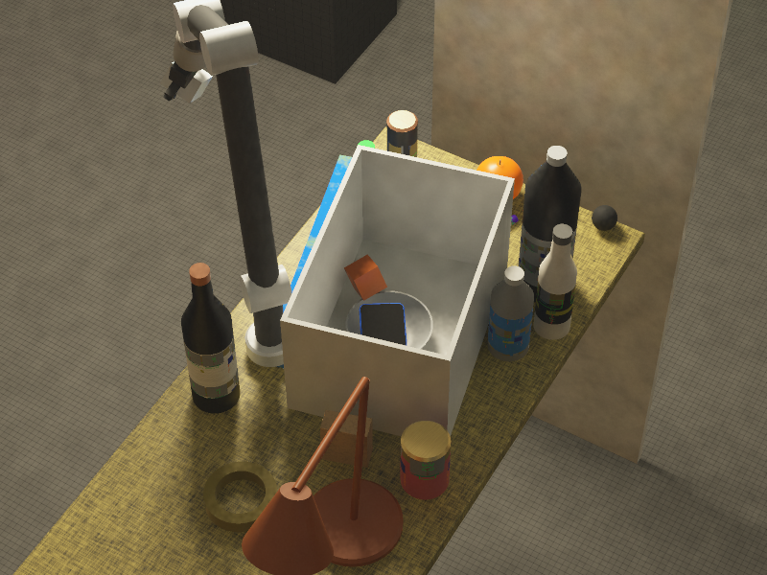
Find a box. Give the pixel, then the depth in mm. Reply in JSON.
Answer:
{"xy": [346, 439], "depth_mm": 2523}

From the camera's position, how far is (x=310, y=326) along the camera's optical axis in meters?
2.465

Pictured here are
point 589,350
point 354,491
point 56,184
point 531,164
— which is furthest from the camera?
point 56,184

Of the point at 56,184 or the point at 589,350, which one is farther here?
the point at 56,184

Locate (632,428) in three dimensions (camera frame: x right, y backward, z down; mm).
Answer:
(538, -3627, 306)

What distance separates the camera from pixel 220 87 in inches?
93.02

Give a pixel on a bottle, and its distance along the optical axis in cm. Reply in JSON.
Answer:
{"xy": [556, 287], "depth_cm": 262.9}

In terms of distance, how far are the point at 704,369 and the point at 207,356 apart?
168.6 centimetres

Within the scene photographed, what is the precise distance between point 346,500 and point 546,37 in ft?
3.112

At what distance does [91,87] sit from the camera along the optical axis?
4491 millimetres

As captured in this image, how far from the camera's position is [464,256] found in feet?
9.253

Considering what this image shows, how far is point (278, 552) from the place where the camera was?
210.9 cm

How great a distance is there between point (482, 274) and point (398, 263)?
309mm

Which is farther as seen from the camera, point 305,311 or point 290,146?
point 290,146

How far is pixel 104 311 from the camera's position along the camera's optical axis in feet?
13.097

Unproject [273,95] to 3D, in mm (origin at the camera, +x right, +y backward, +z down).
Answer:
(-292, -4469, -512)

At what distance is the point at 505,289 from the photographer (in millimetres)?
2597

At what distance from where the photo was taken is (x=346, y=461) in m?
2.568

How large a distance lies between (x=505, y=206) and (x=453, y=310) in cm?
22.6
